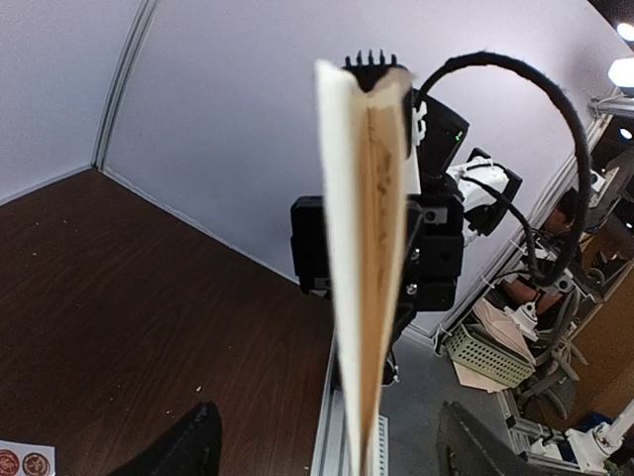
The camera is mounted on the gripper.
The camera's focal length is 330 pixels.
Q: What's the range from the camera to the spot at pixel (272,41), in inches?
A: 23.5 inches.
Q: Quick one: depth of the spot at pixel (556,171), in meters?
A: The depth is 0.622 meters.
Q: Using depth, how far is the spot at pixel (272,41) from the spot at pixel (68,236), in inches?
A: About 21.8 inches apart.
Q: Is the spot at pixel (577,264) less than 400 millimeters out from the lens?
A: no
